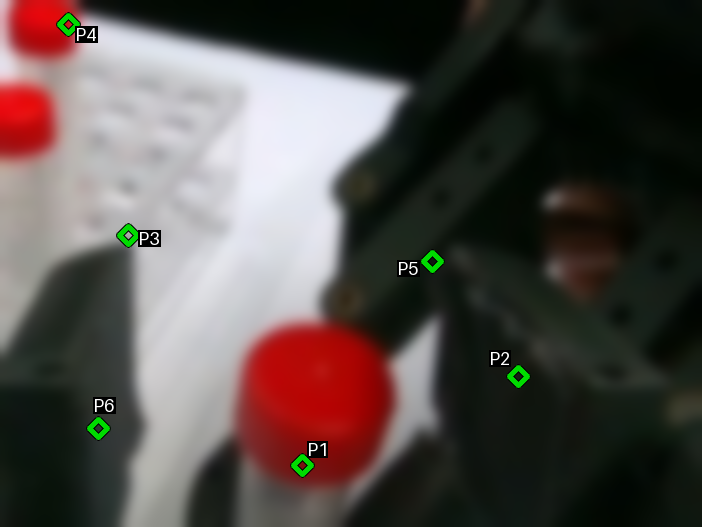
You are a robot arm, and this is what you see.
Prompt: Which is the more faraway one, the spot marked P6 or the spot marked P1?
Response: My answer is the spot marked P1.

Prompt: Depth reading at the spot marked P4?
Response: Around 22.9 centimetres.

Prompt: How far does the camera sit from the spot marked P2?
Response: Maybe 8.2 centimetres.

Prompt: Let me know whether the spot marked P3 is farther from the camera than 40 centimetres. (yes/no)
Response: no

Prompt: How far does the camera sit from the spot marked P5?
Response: It's roughly 14.5 centimetres from the lens.

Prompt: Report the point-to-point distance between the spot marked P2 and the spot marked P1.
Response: My estimate is 3.6 centimetres.

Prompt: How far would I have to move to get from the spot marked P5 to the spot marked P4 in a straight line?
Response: Around 14.7 centimetres, point to point.

